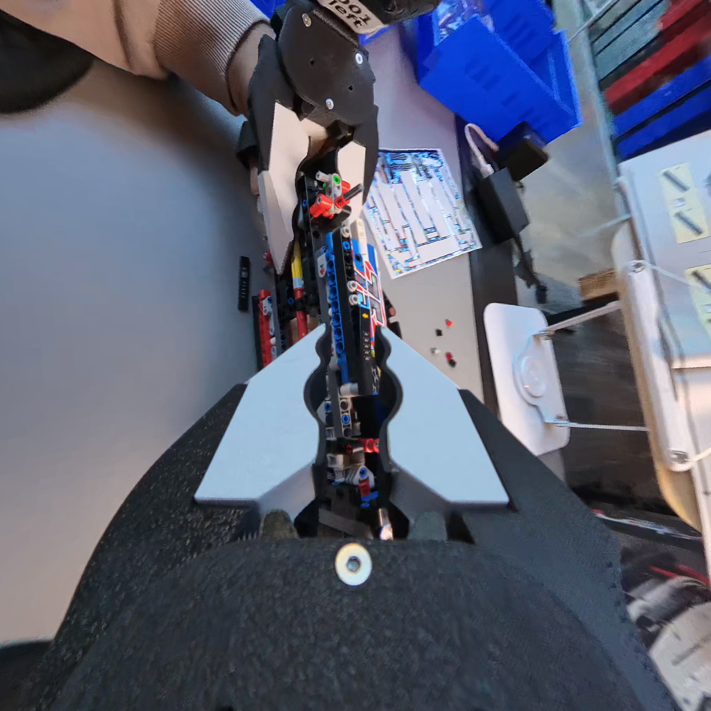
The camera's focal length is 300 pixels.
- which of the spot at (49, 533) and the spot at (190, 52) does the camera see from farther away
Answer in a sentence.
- Of the spot at (49, 533) and the spot at (190, 52), the more distant from the viewpoint is the spot at (190, 52).
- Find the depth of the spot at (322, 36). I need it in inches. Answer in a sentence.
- The distance from the camera to the spot at (322, 36) is 7.4 inches.
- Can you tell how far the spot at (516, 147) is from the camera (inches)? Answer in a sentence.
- The spot at (516, 147) has a depth from the camera of 19.6 inches.
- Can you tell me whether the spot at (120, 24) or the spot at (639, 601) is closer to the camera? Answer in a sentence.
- Of the spot at (120, 24) and the spot at (639, 601), nearest the camera position is the spot at (120, 24).
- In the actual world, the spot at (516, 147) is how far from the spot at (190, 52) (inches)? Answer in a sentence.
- The estimated distance from the spot at (190, 52) to the spot at (516, 147) is 19.5 inches.
